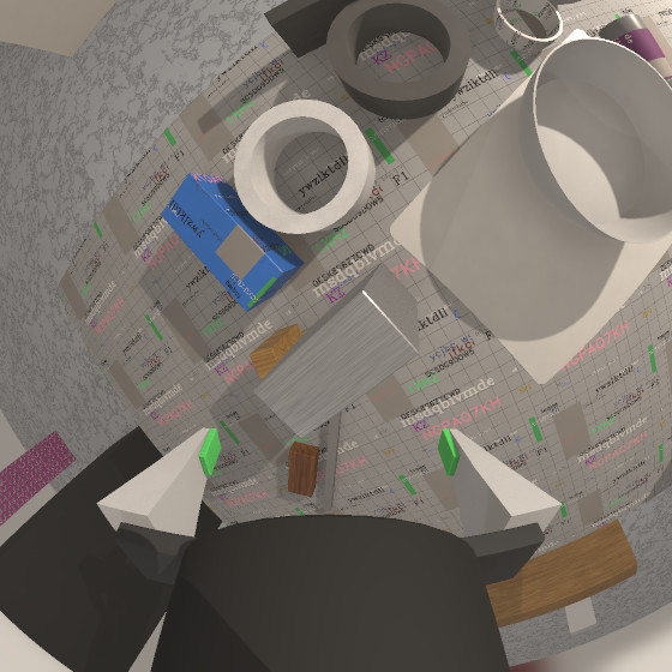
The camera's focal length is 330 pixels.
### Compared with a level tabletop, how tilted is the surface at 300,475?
0°

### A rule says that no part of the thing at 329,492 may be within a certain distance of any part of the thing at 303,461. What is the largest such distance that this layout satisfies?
1.1 centimeters

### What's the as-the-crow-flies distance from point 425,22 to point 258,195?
19.9 centimeters

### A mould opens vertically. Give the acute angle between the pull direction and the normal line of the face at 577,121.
0°

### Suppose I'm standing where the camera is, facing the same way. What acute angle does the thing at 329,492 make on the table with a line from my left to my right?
86°

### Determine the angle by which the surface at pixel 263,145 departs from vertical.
1°

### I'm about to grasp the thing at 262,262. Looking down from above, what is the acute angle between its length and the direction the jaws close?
45°

